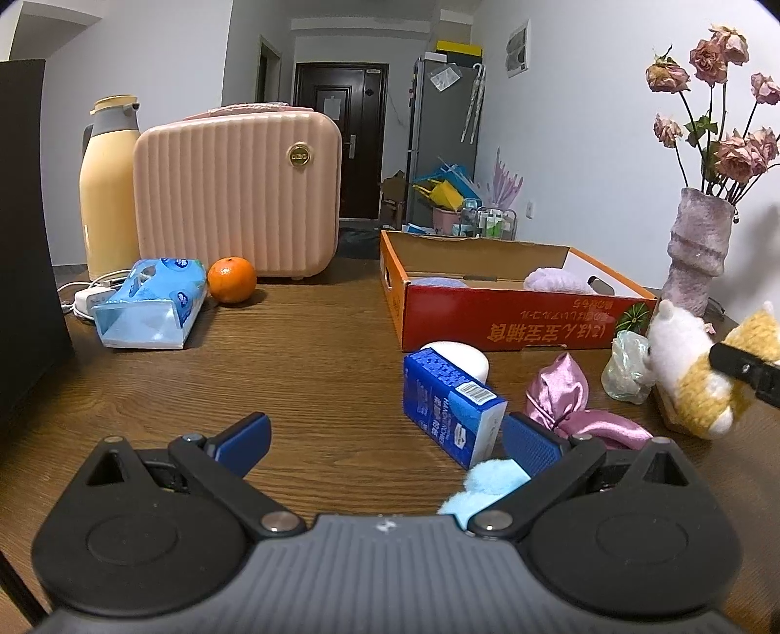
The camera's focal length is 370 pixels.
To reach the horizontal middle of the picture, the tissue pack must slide right.
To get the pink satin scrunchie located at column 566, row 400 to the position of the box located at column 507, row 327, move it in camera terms 2 mm to the left, 50 mm up and 128 mm forward.
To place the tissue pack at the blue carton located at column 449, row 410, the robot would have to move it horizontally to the right in the image.
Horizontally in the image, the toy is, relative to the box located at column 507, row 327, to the right.
